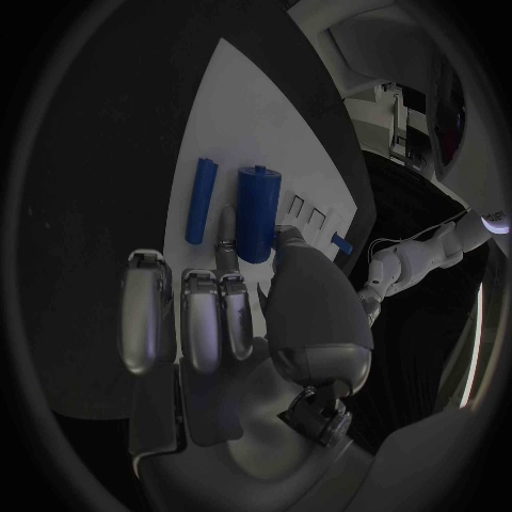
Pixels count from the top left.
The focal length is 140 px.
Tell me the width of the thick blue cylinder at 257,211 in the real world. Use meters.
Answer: around 0.032 m
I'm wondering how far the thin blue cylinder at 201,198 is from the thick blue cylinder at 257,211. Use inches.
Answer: around 1.7 in
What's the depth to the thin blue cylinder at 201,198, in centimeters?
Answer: around 9.3 cm
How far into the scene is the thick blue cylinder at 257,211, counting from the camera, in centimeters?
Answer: around 10.7 cm
